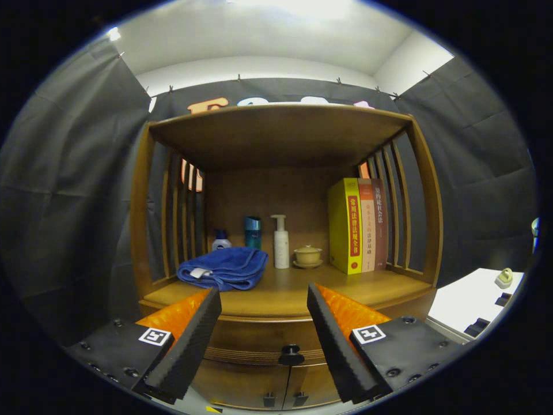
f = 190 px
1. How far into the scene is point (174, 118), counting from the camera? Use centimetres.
around 34.1 cm
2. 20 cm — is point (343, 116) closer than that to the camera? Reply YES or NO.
NO
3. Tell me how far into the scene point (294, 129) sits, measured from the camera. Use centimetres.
around 44.0 cm
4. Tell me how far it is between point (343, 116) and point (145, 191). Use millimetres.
around 477 mm
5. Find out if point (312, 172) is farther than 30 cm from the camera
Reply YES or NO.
YES
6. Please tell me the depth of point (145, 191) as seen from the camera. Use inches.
around 12.9 in
